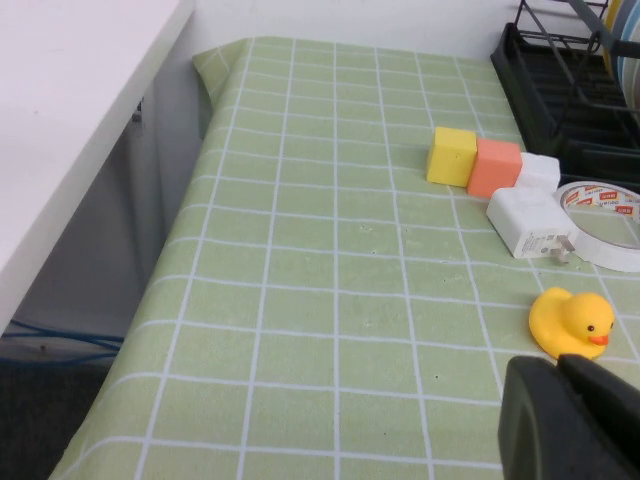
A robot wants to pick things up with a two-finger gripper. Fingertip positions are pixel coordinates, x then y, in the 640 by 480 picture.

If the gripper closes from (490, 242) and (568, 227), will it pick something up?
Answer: Yes

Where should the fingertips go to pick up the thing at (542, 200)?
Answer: [[482, 204], [575, 268]]

